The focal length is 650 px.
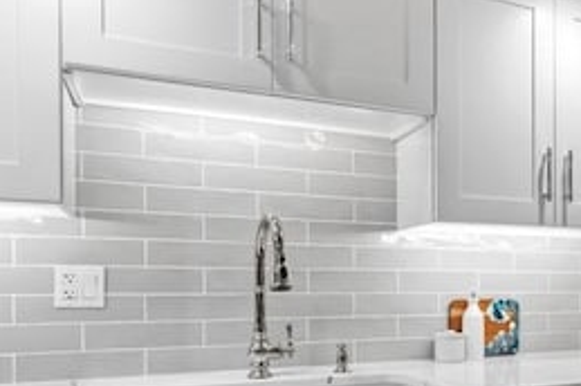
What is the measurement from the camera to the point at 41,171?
170cm

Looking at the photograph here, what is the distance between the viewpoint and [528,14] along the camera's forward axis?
2096 mm

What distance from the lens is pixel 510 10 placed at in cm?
208

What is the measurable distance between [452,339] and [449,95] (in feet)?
2.61

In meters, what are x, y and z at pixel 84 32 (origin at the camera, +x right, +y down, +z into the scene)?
(-0.46, -0.36, 1.75)

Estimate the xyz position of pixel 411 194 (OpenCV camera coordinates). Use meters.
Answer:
(0.40, 0.00, 2.10)

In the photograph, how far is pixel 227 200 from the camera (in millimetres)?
2104

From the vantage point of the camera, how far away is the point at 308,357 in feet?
6.82

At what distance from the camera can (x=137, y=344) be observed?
1.98m

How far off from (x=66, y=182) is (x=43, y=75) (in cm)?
25

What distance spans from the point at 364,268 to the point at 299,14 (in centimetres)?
81

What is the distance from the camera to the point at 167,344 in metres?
2.00

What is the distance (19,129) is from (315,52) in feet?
2.42

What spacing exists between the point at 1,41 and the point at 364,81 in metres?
0.86

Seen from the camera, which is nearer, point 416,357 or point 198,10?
point 198,10

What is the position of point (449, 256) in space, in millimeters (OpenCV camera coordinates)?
(572, 227, 2254)

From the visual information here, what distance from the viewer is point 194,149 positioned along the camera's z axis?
211 centimetres

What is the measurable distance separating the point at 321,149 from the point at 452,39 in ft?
1.78

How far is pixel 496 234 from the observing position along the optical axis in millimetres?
2282

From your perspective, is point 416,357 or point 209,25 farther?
point 416,357
